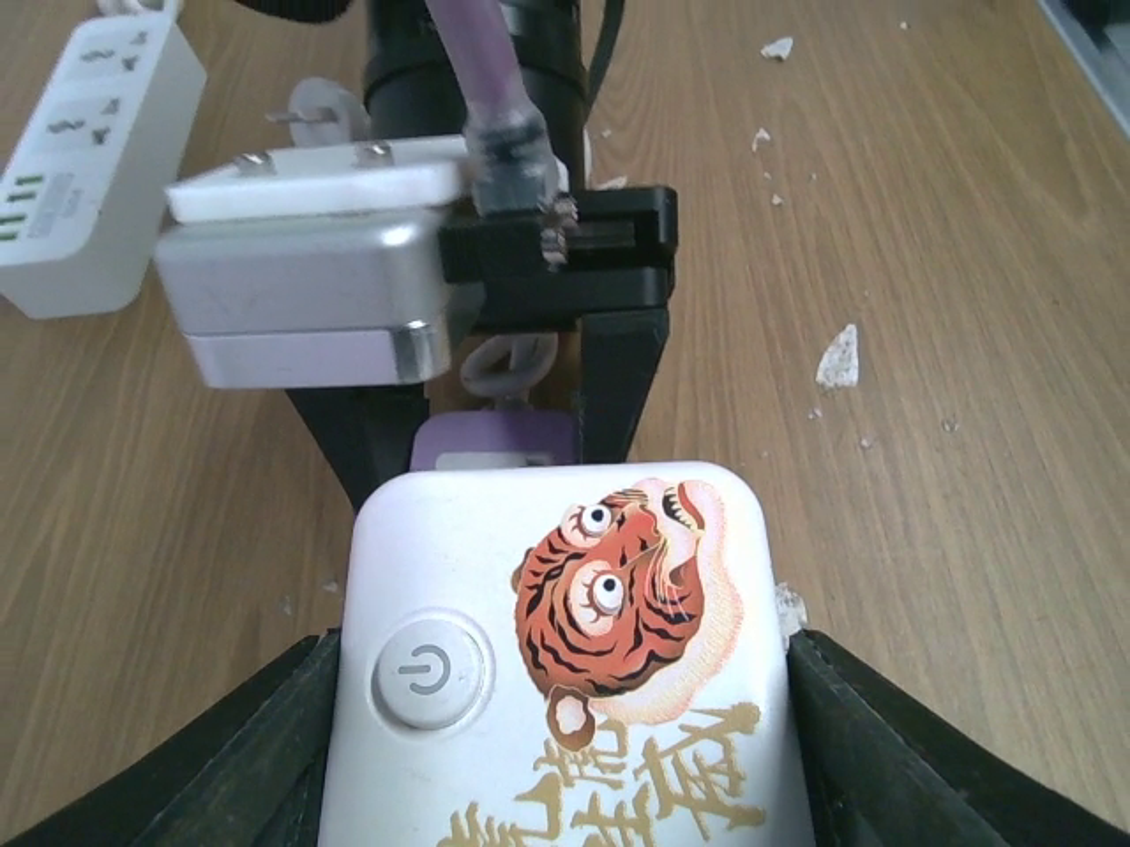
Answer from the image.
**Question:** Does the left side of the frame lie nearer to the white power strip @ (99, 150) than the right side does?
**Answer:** yes

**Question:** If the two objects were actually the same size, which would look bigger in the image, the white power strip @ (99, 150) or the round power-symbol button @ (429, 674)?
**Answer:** the round power-symbol button

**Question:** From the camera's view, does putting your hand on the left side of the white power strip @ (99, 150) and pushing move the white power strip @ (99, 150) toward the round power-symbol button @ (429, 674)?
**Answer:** yes

